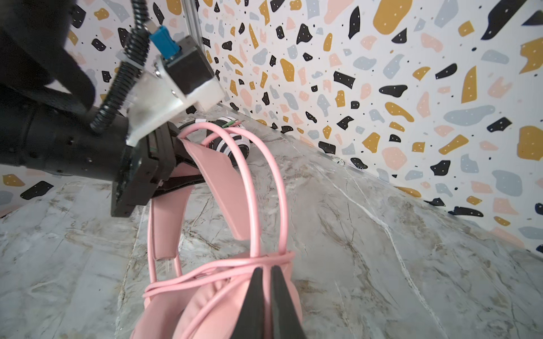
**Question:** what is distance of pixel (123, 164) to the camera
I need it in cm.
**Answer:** Maybe 16.3 centimetres.

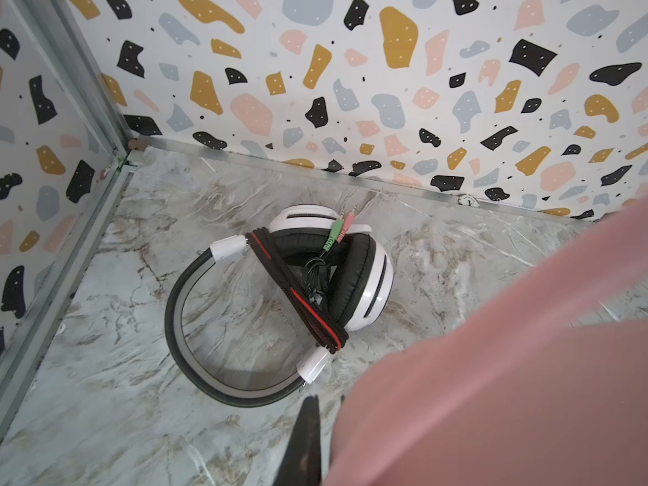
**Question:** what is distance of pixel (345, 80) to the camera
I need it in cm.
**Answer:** Maybe 36.0 centimetres.

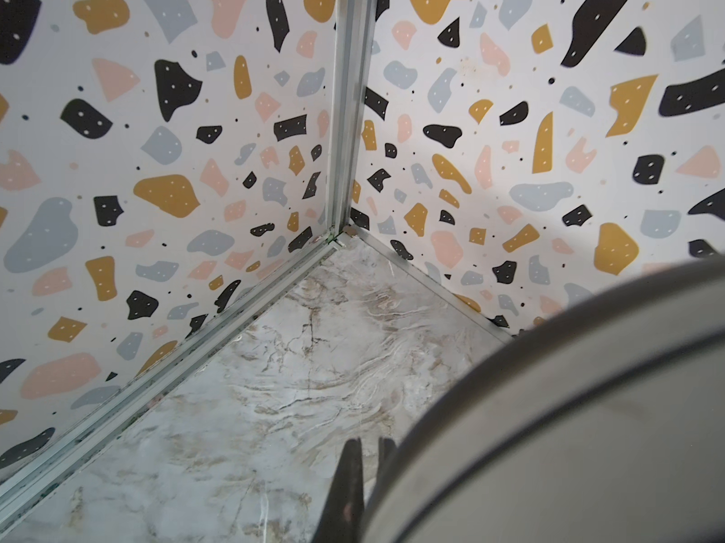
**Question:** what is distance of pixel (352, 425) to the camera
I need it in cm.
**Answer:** Maybe 35.8 centimetres.

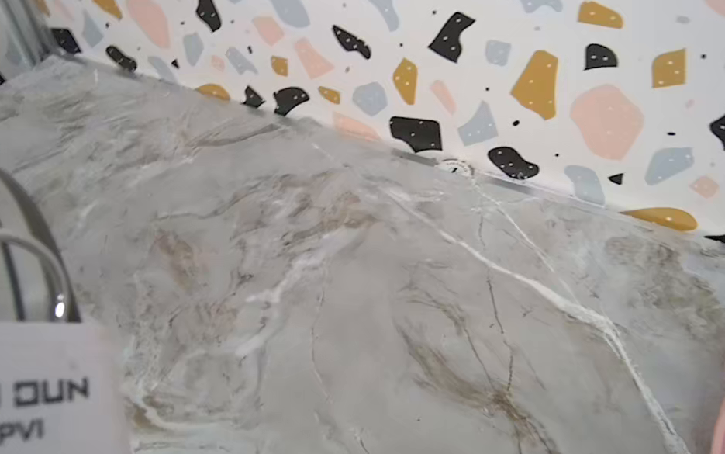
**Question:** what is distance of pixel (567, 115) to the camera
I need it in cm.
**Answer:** Maybe 45.7 centimetres.

